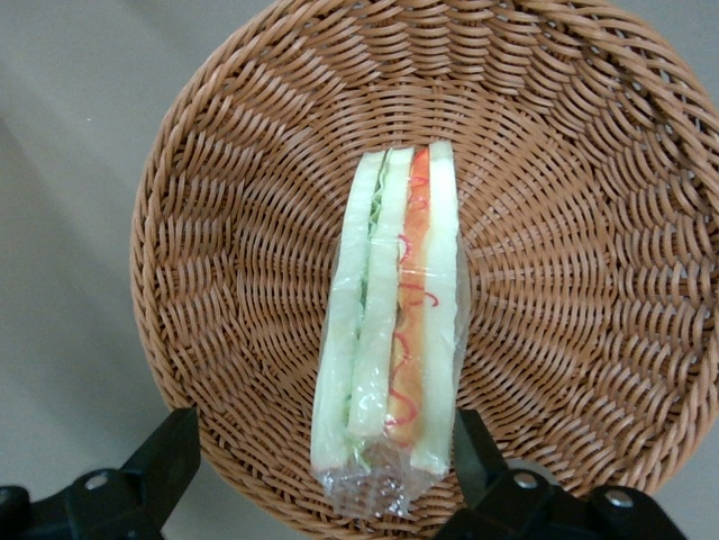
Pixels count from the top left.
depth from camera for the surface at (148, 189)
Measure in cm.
22.4 centimetres
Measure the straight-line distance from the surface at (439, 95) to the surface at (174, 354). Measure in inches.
7.9 inches
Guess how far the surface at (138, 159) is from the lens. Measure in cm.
27.8 centimetres
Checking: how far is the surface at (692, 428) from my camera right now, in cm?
19.0 centimetres
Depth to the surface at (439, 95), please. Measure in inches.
8.9 inches
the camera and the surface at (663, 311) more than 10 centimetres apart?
Yes
